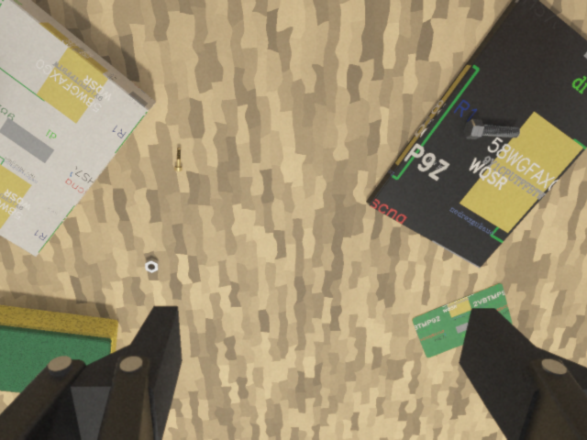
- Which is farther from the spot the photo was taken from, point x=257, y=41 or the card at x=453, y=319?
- the card at x=453, y=319
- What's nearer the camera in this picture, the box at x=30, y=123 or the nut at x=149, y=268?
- the box
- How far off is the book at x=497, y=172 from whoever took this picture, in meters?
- 0.349 m
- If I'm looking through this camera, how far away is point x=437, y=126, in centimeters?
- 32.7 cm
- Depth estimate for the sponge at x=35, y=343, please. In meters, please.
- 0.334 m
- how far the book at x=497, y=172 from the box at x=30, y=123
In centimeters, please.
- 33.5 cm
